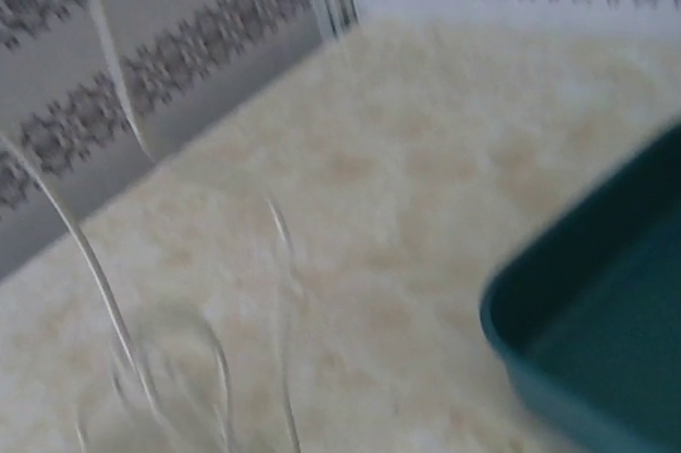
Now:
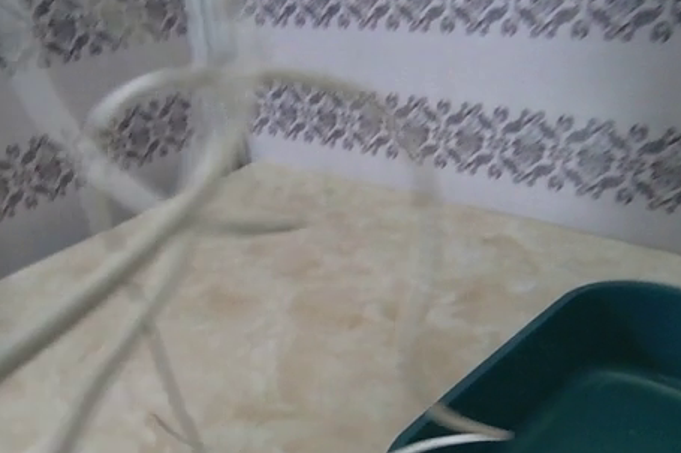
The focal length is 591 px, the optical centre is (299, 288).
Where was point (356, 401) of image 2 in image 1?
[468, 244]
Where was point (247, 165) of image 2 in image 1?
[355, 24]
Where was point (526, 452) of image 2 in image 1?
[622, 275]
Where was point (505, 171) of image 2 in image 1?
out of view
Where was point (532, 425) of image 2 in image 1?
[629, 252]
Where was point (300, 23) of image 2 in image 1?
out of view
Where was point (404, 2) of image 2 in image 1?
out of view
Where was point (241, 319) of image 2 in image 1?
[362, 181]
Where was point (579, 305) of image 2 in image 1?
out of view
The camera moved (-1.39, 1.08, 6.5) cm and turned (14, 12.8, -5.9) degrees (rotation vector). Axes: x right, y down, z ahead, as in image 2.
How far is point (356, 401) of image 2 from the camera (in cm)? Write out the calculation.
Same point in image 1: (468, 244)
Lens distortion: small
Corrected for the turn = (468, 244) rotated by (-14, -12.8, 5.9) degrees = (329, 399)
Disparity in x = 329 - 356 = -27 px
Pixels from centre = 329 - 299 = 30 px
Depth = (focal length · move right - pixels from centre · move ahead) / disparity = (591 · (-1.39) - 30 · 6.5) / (-27) = (-821.49 - 195) / (-27) = -1016.49 / (-27) = 37.6 cm
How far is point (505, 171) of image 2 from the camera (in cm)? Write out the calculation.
Same point in image 1: out of view, so can't triangulate
Depth by eye ≈ 57.0 cm
